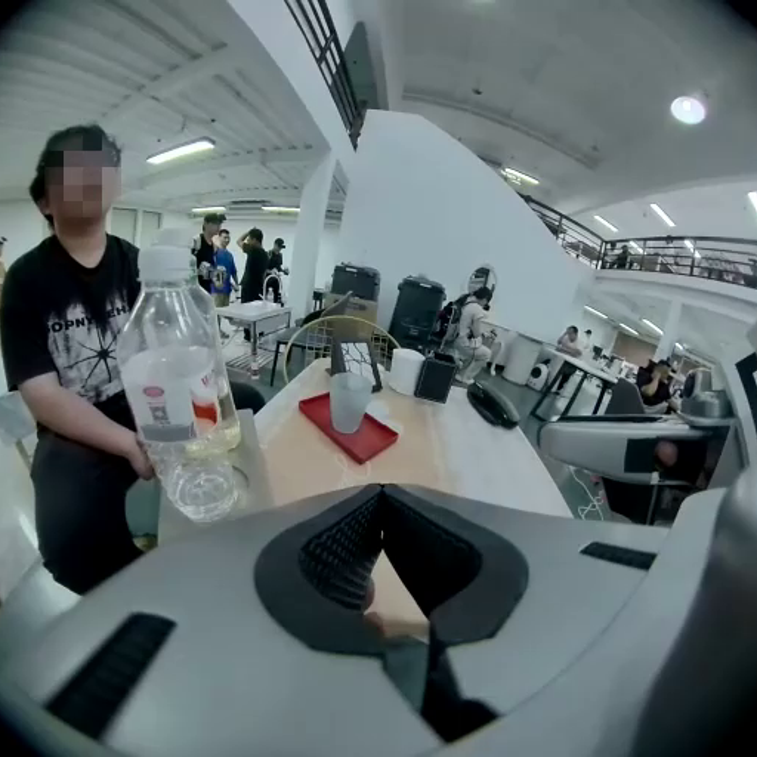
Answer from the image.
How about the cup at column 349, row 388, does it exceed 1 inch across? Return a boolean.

True

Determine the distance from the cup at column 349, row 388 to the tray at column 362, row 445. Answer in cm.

10.8

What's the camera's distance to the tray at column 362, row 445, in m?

0.393

